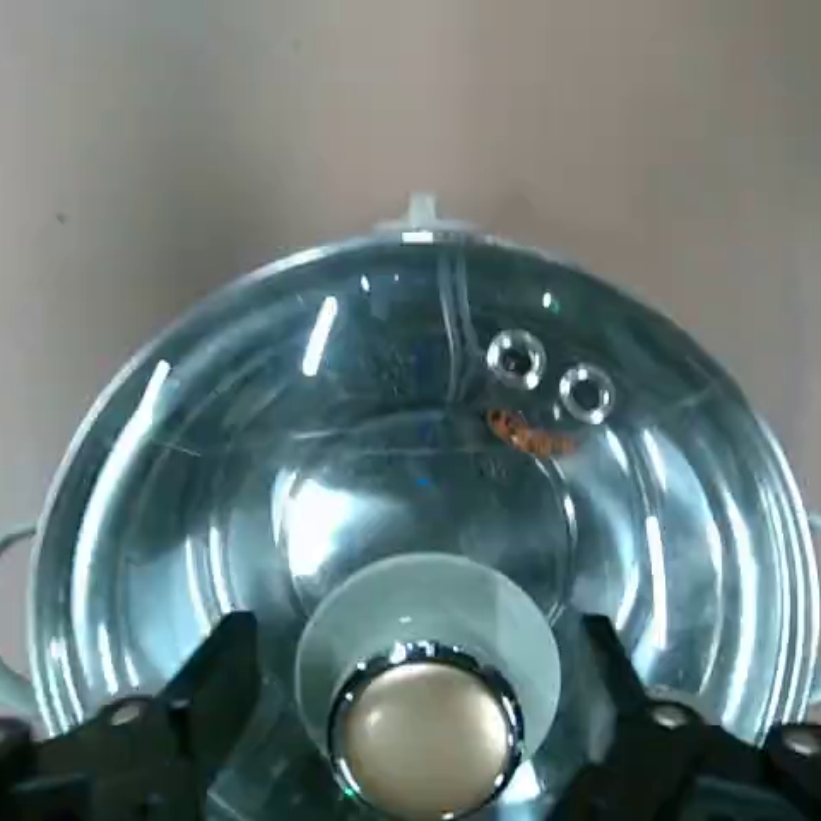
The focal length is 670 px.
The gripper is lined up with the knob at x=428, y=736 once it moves 0.2cm to the right and 1.9cm down.
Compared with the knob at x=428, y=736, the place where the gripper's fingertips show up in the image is higher.
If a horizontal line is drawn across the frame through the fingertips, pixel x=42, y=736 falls below it.
